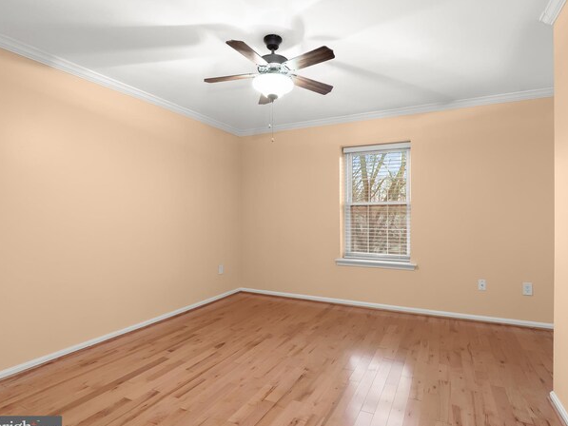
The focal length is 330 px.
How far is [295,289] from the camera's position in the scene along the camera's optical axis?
4.71 metres

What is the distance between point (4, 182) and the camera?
2.51 metres

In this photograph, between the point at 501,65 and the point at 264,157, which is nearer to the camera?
the point at 501,65

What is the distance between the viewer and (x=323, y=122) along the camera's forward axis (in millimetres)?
4492

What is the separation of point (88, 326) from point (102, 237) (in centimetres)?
83

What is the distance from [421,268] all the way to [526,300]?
1.08m

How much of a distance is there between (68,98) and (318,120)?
2.87 metres

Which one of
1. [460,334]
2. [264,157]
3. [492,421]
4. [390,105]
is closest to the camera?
[492,421]

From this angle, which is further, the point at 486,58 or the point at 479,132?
the point at 479,132

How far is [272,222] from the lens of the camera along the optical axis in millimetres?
4889

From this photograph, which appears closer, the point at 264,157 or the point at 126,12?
the point at 126,12

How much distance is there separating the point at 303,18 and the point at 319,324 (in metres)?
2.95

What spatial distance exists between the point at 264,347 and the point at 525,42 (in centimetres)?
332

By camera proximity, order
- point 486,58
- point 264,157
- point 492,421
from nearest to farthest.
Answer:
point 492,421
point 486,58
point 264,157

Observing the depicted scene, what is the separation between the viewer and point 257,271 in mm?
5007

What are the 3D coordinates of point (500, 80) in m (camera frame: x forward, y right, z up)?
(3.13, 2.12, 1.30)

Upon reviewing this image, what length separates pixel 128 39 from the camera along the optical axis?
2492mm

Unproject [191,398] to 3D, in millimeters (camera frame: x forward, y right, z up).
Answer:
(2211, -618, -1250)

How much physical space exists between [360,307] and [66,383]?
3.16 metres

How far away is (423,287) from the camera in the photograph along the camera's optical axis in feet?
12.9

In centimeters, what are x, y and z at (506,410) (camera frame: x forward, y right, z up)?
(202, 140, -124)

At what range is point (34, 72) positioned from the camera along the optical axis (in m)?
2.69

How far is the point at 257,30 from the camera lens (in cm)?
236
